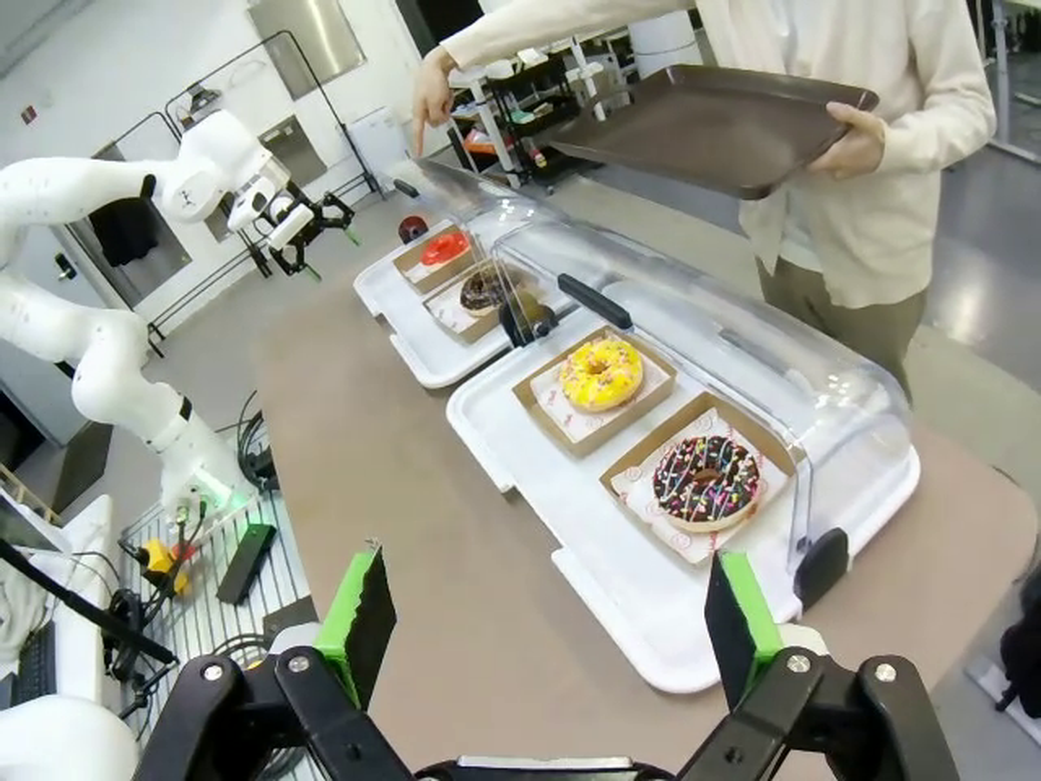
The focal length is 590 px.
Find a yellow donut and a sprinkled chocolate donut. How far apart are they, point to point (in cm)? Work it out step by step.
Yellow donut: pixel (602, 375), depth ≈ 63.3 cm
Sprinkled chocolate donut: pixel (706, 480), depth ≈ 48.8 cm
Offset in the image plane ≈ 12.1 cm
Depth offset = 63.3 - 48.8 = 14.5 cm
Straight-line distance = √(offset in the image plane² + depth offset²) = √(12.1² + 14.5²) = 18.9 cm
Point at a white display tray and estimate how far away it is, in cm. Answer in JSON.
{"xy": [638, 586], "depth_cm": 47.8}
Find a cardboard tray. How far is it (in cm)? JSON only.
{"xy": [635, 410], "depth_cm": 59.9}
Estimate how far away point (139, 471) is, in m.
2.618
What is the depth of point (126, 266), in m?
3.483
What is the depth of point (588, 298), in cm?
45.2
